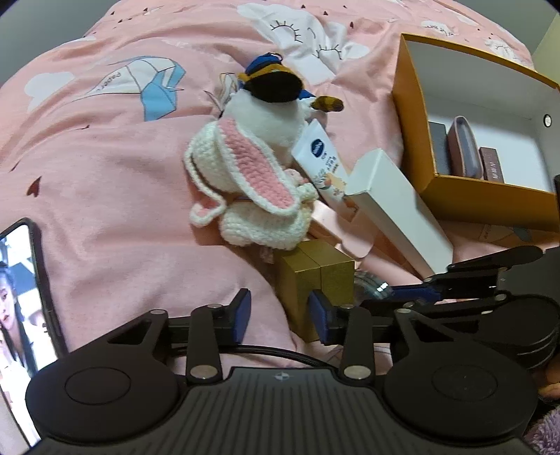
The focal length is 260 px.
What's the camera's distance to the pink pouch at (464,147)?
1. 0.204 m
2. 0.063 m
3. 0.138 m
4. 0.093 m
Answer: 1
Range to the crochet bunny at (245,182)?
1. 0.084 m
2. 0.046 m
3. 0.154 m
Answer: 3
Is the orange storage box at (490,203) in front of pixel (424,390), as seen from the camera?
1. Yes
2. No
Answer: 2
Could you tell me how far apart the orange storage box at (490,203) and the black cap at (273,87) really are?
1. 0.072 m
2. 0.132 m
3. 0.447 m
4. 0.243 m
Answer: 4
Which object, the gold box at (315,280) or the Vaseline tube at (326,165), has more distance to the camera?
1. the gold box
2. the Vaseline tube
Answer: 2
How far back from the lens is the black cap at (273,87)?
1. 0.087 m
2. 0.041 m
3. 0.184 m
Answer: 3
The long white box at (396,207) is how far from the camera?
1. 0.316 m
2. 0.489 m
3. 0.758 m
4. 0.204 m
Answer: 4
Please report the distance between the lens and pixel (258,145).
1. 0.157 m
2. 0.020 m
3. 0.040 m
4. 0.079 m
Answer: 1
